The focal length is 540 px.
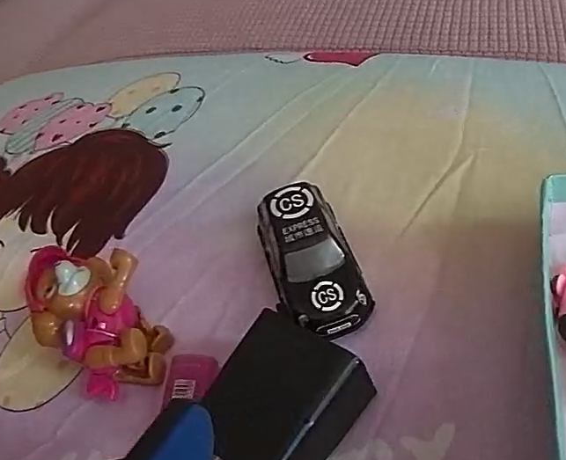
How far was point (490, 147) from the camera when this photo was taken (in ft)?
0.805

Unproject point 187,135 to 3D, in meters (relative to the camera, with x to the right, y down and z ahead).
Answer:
(-0.060, -0.057, 0.323)

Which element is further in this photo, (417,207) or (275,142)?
(275,142)

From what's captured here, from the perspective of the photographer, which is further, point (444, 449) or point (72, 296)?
point (72, 296)

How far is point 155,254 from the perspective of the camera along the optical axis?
0.837 ft

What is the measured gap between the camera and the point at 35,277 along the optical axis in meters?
0.224

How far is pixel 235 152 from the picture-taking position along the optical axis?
0.297 metres

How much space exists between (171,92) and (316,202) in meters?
0.205

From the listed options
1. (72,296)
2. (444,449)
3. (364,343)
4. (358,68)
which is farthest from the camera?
(358,68)

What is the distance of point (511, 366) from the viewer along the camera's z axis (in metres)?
0.167

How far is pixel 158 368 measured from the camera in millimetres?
204

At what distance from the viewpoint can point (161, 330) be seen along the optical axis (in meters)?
0.213

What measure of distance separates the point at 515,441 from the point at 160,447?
112 mm

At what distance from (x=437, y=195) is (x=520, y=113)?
3.01 inches

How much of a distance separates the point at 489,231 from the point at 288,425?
117 millimetres

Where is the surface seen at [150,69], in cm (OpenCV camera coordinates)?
(-11.4, -13.0, 42.7)

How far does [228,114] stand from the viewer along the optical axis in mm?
329

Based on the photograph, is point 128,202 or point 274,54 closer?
point 128,202

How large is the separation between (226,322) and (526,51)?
28.5cm

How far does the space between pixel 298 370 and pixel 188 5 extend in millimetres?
492

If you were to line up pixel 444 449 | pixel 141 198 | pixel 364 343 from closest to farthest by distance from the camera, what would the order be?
pixel 444 449
pixel 364 343
pixel 141 198

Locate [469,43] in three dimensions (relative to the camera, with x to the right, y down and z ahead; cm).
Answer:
(13.0, -13.8, 36.2)

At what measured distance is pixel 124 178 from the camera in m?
0.308
